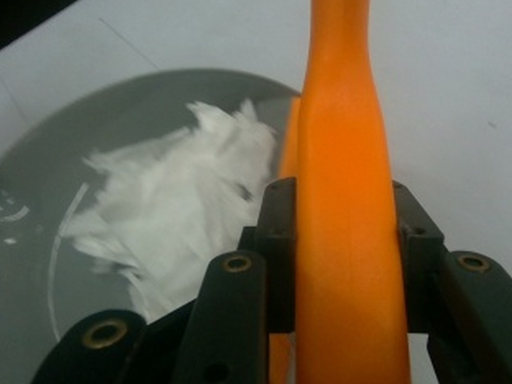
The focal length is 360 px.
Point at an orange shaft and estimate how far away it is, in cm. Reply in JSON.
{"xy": [352, 310], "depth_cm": 7.1}
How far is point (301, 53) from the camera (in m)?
0.221
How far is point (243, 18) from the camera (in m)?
0.251
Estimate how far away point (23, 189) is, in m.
0.211
